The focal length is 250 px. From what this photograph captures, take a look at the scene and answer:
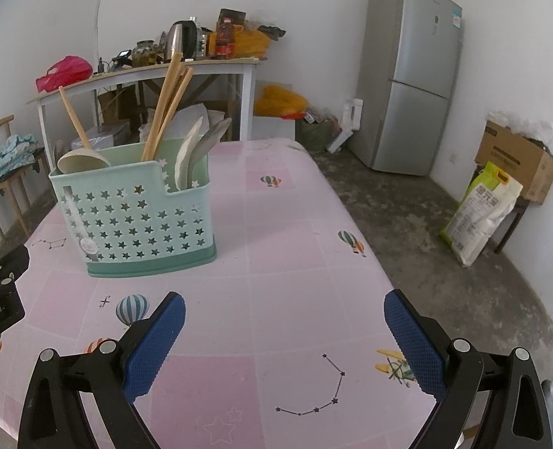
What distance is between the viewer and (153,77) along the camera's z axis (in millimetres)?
734

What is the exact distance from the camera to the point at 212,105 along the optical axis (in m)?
1.47

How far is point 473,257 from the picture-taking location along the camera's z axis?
0.94 m

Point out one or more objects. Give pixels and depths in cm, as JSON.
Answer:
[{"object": "fridge", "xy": [412, 79], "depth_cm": 131.7}, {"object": "sack", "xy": [481, 212], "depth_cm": 89.7}]

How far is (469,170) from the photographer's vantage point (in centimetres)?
139.4

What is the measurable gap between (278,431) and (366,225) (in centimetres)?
117.3

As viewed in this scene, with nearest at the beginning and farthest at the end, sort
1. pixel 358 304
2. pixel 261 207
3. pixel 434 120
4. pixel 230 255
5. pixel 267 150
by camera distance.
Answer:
pixel 358 304 < pixel 230 255 < pixel 261 207 < pixel 267 150 < pixel 434 120

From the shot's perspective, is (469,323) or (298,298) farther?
(469,323)

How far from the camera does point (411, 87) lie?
1355 mm

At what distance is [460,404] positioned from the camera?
3.8 centimetres

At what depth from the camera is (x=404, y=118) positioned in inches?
59.00

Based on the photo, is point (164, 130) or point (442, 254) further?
point (442, 254)

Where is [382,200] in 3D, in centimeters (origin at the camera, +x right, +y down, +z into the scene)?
(66.0, -15.2, 143.8)

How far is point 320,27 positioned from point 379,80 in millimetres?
680

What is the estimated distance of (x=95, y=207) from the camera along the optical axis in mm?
199

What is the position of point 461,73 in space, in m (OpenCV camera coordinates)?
(1.419, -1.188, 1.237)

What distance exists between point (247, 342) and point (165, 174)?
0.17 m

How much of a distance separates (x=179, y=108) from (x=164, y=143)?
62.98 inches
